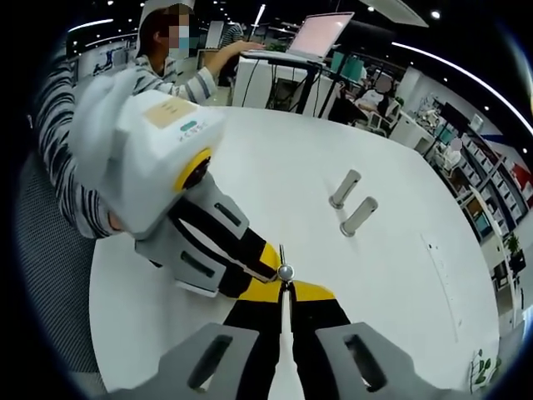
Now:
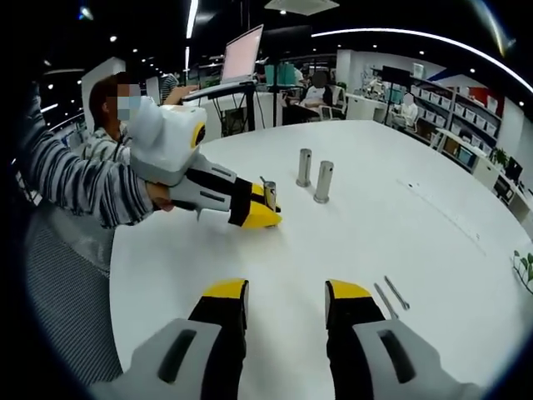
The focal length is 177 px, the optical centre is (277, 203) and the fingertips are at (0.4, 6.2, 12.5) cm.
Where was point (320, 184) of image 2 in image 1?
[354, 218]
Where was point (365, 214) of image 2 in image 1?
[380, 265]
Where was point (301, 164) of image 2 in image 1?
[344, 185]
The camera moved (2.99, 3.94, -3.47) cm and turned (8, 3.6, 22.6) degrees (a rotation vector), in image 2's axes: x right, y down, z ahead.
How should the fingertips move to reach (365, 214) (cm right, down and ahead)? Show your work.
Match in image 1: (380, 265)
Lens distortion: significant, but it mostly cancels in the depth
Corrected for the turn = (380, 265) rotated by (-8, -3.6, -22.6) degrees = (390, 247)
Disparity in y = 247 - 214 = 33 px
Pixels from centre = 247 - 203 = 44 px
Depth = (focal length × move down - pixels from centre × move ahead) / disparity = (177 × 3.94 - 44 × (-3.47)) / 33 = (697.38 - (-152.68)) / 33 = 850.06 / 33 = 25.8 cm
Right of the camera ≈ 14.1 cm
Down from the camera ≈ 1.7 cm
Offset = (right, down, depth) - fingertips = (14.1, 1.7, 25.8) - (0.4, 6.2, 12.5) = (13.7, -4.5, 13.3) cm
Is that point where the fingertips would close? no
